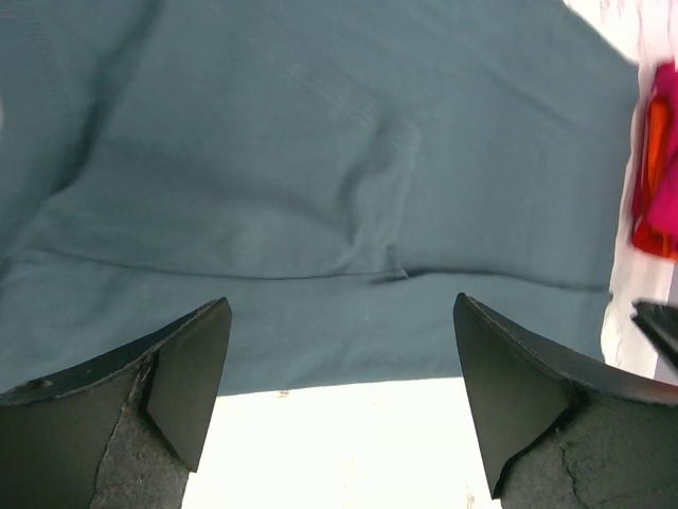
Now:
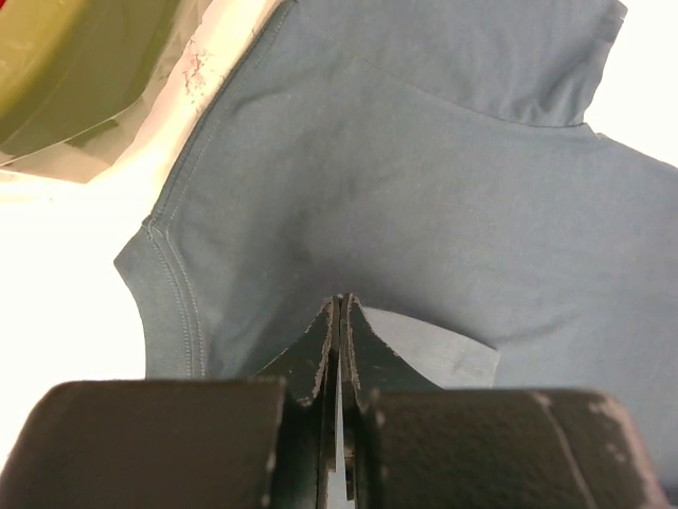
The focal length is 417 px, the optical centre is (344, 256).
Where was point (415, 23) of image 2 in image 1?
out of view
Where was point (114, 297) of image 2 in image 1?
out of view
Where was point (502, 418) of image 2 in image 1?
on the gripper
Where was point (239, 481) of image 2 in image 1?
on the gripper
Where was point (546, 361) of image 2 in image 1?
[436, 132]
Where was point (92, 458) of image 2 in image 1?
on the gripper
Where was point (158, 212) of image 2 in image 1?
out of view
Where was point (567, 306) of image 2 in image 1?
[447, 81]
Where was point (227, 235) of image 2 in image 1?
out of view
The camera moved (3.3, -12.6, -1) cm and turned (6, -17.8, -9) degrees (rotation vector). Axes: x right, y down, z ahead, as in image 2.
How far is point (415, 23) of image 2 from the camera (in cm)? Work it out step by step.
Match in image 1: out of view, so can't triangulate
Estimated depth ≈ 26.9 cm
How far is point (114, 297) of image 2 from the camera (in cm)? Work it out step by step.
Match in image 1: out of view, so can't triangulate
Estimated depth ≈ 23.0 cm
